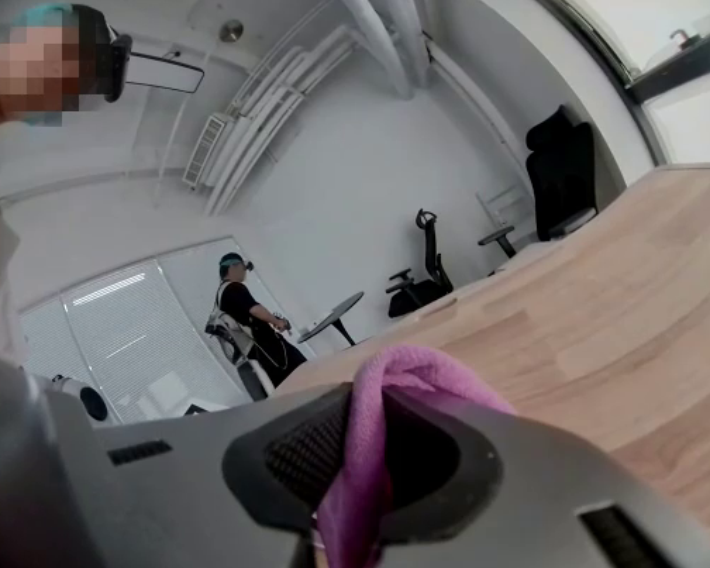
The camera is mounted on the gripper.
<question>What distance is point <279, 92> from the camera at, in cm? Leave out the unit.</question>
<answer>154.0</answer>
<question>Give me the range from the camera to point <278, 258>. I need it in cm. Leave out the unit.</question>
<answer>279.5</answer>
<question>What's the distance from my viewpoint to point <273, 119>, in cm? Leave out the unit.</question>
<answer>180.1</answer>
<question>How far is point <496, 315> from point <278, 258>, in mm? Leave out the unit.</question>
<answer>2822</answer>
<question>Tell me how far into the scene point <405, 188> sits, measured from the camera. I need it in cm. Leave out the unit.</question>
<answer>187.8</answer>
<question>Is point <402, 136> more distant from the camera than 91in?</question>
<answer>No.</answer>
